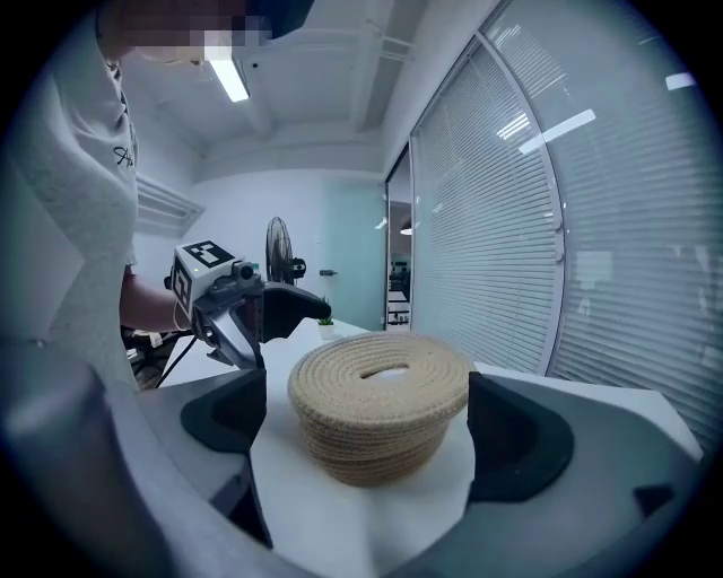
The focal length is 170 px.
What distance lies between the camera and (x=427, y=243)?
1.202 m

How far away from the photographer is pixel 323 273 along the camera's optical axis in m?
2.206

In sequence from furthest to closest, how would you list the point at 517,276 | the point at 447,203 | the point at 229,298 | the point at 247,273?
the point at 447,203, the point at 517,276, the point at 247,273, the point at 229,298

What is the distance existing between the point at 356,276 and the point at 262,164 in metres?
2.198

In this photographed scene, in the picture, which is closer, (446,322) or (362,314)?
(446,322)

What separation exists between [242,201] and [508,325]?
303.2 centimetres

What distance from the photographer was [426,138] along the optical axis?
105.3 cm

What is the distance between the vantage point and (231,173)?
1.903 meters

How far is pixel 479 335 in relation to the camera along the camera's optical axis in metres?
0.705

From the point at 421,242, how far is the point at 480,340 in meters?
0.852

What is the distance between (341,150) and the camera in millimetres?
2133

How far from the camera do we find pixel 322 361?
178 mm

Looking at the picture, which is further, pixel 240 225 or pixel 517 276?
pixel 240 225

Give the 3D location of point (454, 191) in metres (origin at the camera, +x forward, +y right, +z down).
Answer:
(0.848, 0.540, -0.577)

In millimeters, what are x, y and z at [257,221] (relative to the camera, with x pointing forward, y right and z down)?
(2035, -1441, -933)

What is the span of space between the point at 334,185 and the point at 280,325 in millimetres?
2437

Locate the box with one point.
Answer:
(379, 405)

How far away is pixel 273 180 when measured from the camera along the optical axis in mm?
2019
